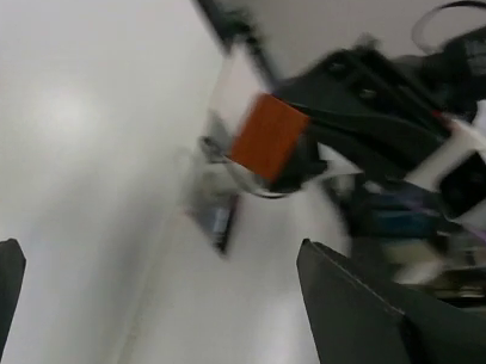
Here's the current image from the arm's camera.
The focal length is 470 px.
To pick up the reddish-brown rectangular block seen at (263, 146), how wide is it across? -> about 3.1 cm
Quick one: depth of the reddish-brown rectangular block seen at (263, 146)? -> about 26.3 cm
